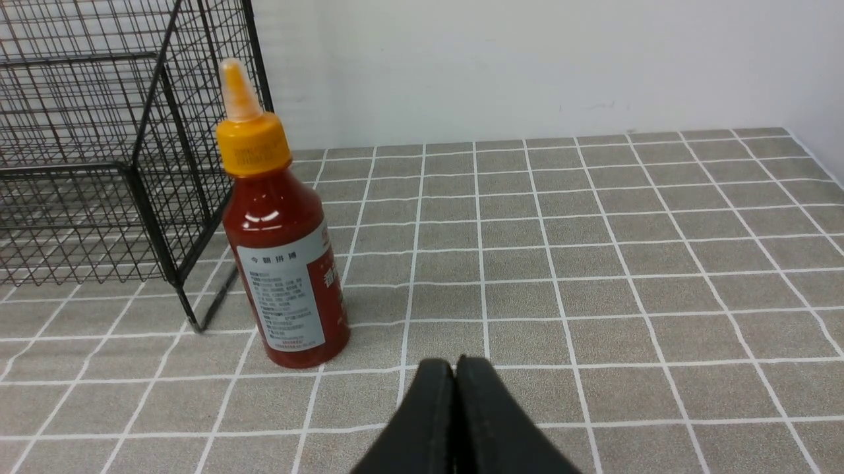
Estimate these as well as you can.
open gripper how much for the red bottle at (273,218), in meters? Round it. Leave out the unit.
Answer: 0.05
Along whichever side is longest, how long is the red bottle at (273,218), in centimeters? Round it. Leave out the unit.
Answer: 17
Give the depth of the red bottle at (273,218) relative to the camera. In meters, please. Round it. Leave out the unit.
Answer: 0.30
